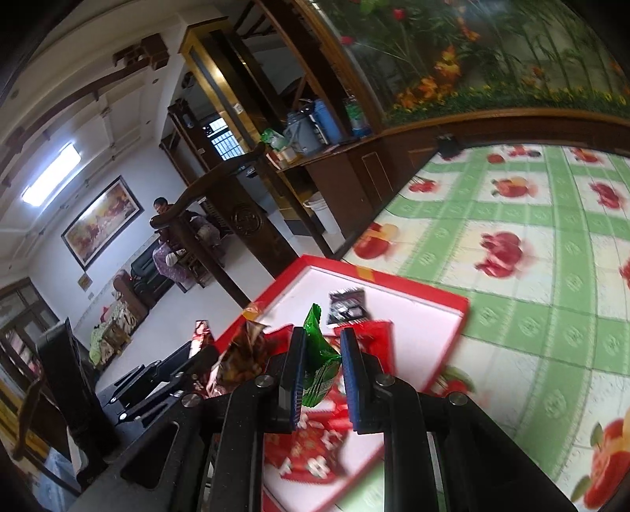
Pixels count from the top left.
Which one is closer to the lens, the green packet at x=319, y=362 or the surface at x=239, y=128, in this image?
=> the green packet at x=319, y=362
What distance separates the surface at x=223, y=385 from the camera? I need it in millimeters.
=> roughly 189 mm
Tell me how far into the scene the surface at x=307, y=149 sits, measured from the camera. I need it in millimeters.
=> roughly 1628 mm
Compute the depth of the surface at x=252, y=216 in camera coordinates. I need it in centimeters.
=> roughly 71.5 cm
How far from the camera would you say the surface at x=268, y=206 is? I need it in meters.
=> roughly 3.850 m
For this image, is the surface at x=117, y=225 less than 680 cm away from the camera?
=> yes
